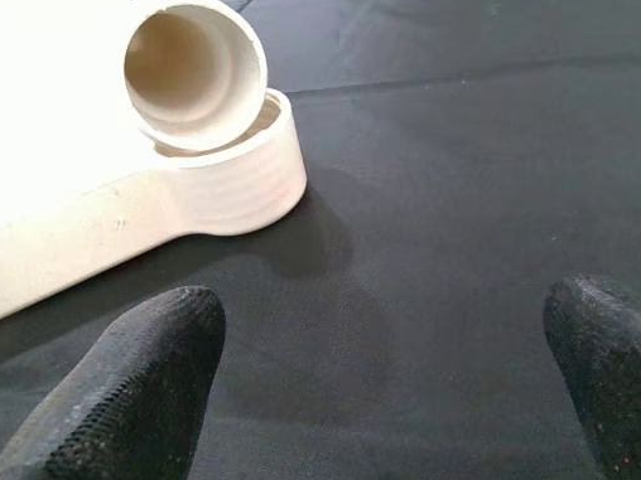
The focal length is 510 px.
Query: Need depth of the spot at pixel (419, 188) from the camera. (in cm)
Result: 24.7 cm
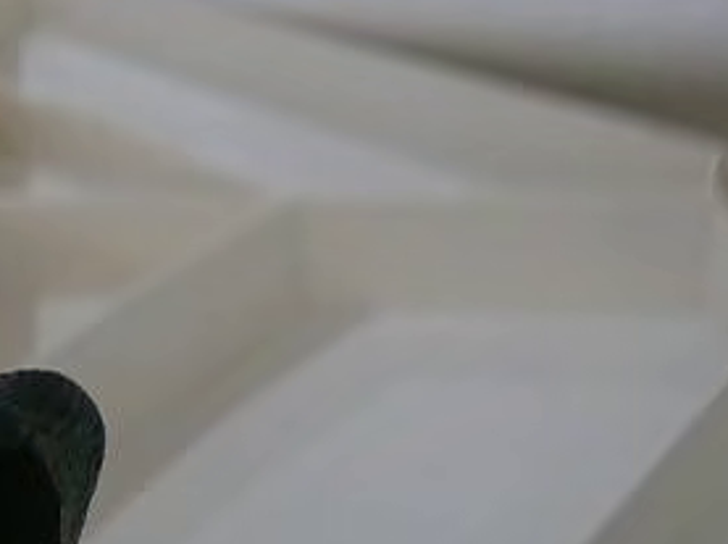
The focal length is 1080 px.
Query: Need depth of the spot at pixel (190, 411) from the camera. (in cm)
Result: 25.6 cm
